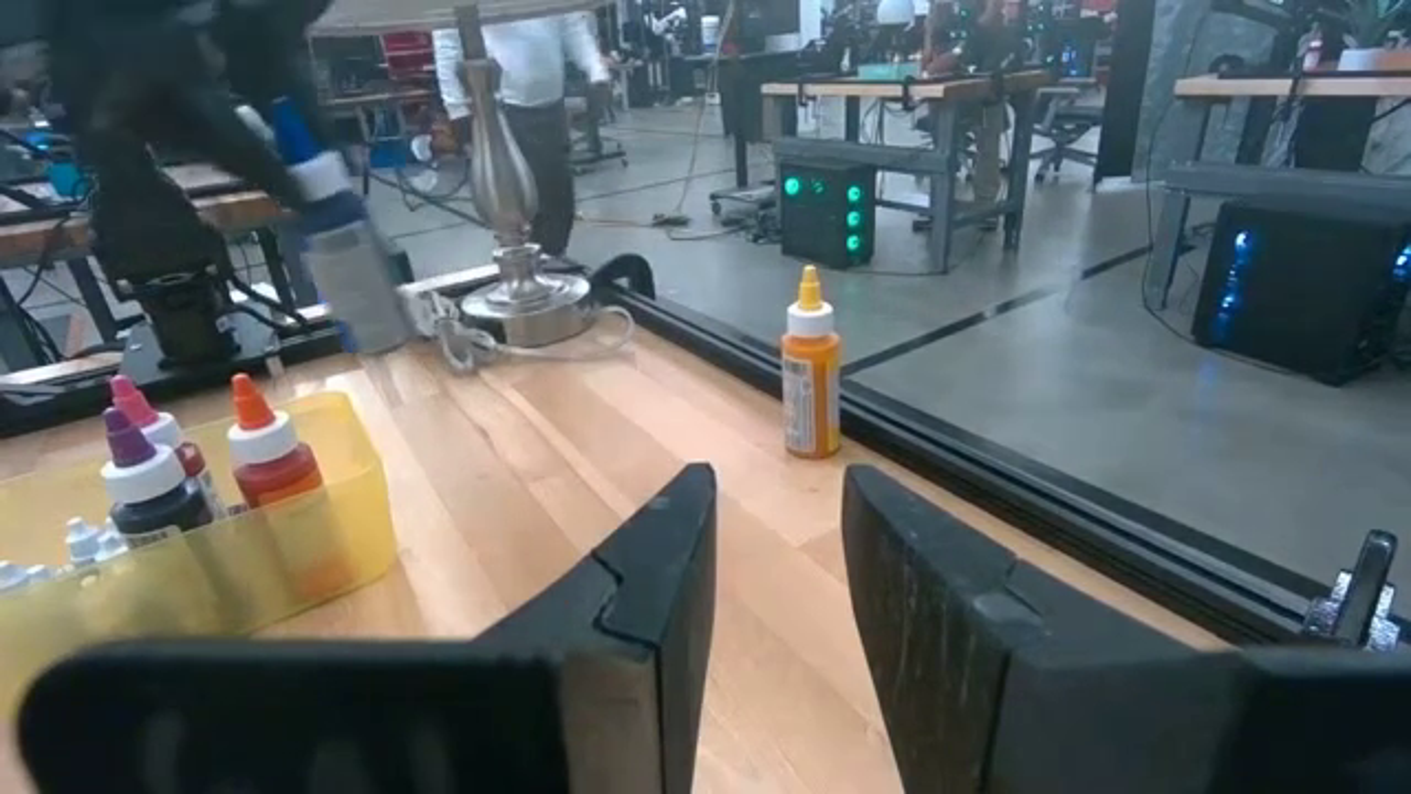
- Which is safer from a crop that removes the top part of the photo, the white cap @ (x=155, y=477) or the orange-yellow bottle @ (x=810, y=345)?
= the white cap
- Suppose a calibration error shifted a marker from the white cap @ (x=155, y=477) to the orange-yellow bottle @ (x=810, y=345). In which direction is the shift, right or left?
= right
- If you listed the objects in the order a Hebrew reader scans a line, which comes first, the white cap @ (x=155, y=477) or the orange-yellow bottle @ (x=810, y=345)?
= the orange-yellow bottle
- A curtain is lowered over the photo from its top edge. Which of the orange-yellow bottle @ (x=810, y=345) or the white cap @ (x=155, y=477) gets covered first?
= the orange-yellow bottle
